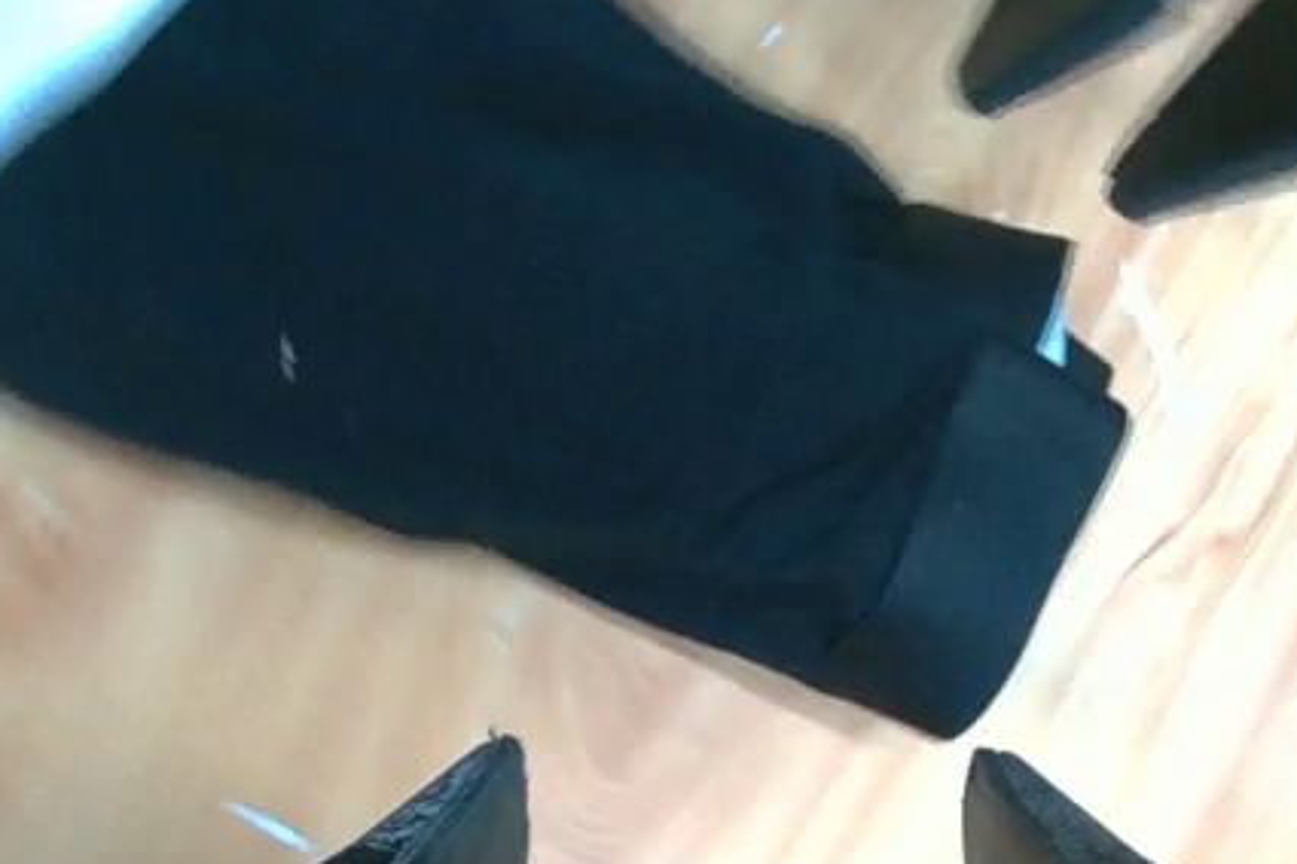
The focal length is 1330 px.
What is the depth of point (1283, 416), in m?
0.280
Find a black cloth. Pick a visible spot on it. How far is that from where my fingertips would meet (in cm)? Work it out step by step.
Where the fingertips would meet: pixel (743, 775), depth ≈ 14.9 cm
Black cloth: pixel (422, 257), depth ≈ 19.9 cm
Forward = object depth - fingertip depth = 19.9 - 14.9 = 5.0 cm
Right of the fingertips ≈ -4.9 cm
Down from the fingertips ≈ -7.2 cm
Distance = √(forward² + right² + down²) = √(5.0² + (-4.9)² + (-7.2)²) = 10.0 cm
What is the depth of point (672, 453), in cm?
21.2
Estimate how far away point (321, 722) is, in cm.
22.8
